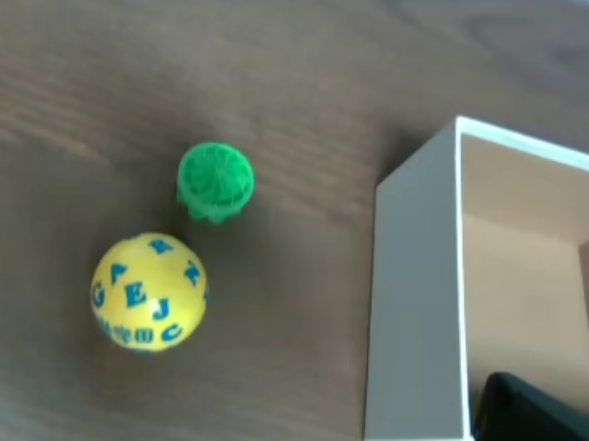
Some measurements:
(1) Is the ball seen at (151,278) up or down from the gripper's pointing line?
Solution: You'd move down.
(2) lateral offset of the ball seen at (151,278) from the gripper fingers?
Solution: For the ball seen at (151,278): 3 cm left.
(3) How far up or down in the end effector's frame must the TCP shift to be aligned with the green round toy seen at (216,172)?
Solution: You'd move 6 cm down.
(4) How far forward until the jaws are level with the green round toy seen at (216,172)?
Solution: 26 cm in the pointing direction.
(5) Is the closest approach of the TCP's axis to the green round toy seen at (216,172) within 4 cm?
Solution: no
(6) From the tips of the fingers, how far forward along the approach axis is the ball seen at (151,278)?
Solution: Looks like 16 cm.
